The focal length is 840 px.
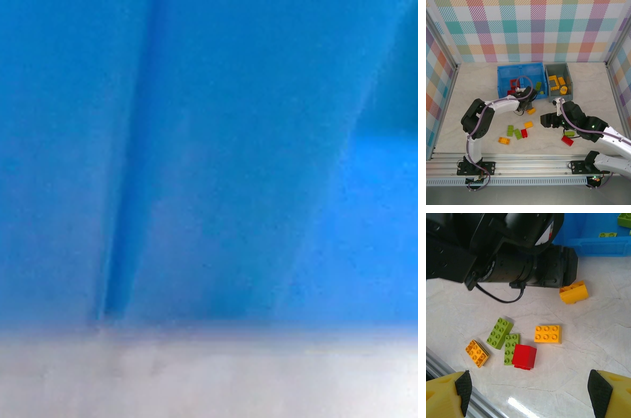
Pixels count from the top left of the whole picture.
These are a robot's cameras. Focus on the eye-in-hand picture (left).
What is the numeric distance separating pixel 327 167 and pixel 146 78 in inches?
0.54

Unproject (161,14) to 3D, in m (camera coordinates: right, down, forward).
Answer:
(-0.002, -0.009, 0.043)

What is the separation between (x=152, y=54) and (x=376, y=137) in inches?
3.44

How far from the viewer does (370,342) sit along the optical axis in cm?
12.4

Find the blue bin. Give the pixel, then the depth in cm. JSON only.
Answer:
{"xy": [24, 214], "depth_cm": 5.2}

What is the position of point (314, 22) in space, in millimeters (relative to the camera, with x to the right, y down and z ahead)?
(5, -9, 44)

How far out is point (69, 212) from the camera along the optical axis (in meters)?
0.052

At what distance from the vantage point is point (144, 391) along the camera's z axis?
0.116 m

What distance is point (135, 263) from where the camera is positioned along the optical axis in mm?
57

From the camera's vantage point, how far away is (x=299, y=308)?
0.066 metres

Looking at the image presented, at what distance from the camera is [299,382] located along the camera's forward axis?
121mm

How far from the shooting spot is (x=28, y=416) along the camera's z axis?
0.112 meters

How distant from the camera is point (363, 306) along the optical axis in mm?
67
